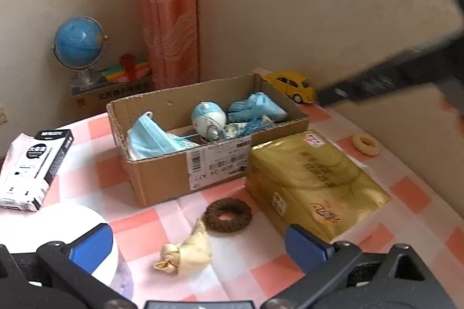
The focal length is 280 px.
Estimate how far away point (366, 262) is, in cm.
8.0
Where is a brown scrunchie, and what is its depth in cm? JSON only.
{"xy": [239, 209], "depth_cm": 28.4}
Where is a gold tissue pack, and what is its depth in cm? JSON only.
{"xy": [301, 179], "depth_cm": 24.3}
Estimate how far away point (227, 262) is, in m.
0.25
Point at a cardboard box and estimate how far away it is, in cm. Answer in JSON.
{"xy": [166, 177], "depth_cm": 28.1}
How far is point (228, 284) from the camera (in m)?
0.23
